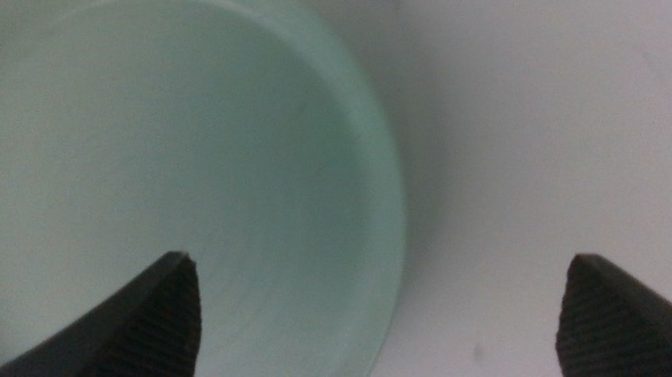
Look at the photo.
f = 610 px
How far are the pincers' tips from the mint green bowl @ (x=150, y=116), in mm?
139
